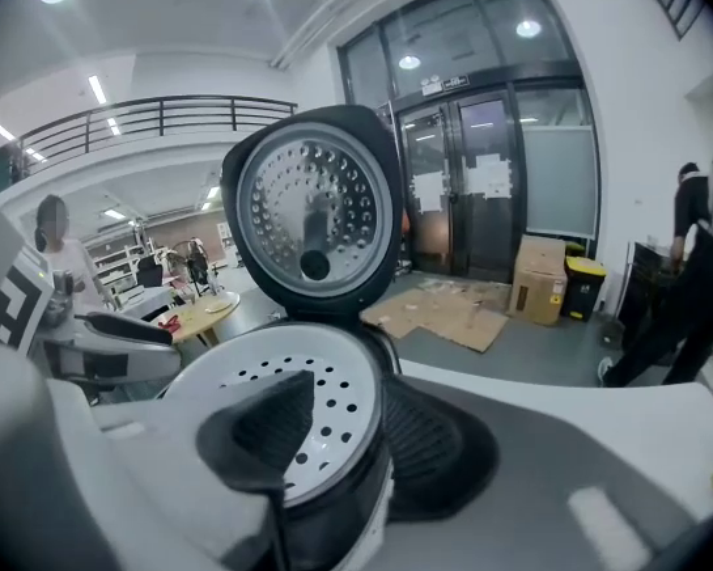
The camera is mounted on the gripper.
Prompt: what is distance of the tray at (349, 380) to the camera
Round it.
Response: about 0.16 metres

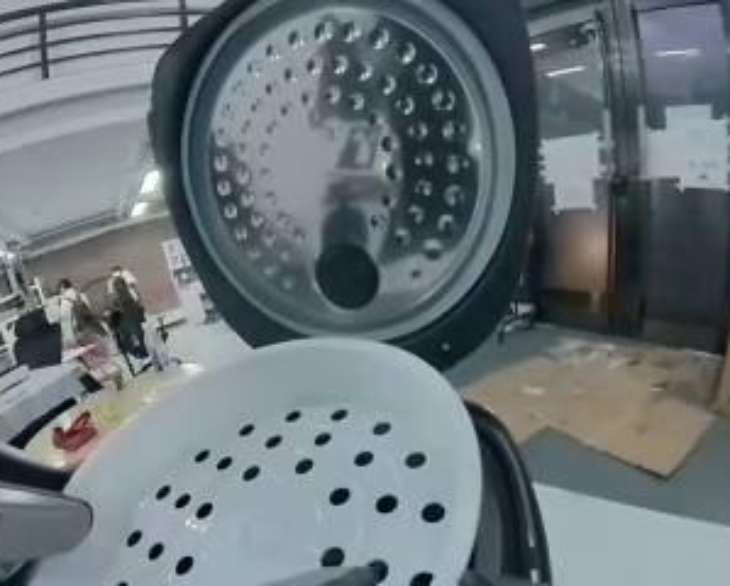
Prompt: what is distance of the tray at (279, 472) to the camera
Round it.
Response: about 0.15 metres

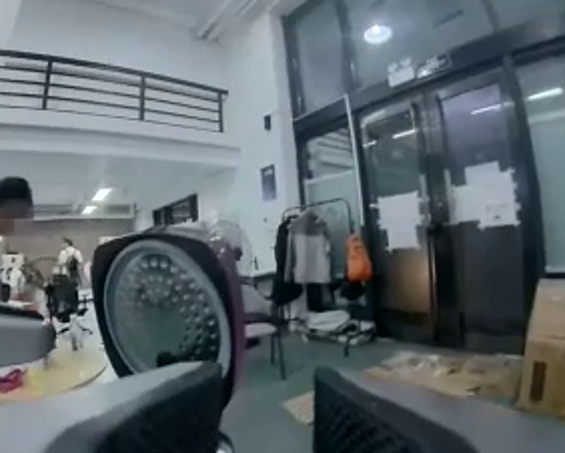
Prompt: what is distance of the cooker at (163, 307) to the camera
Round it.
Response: about 0.39 metres

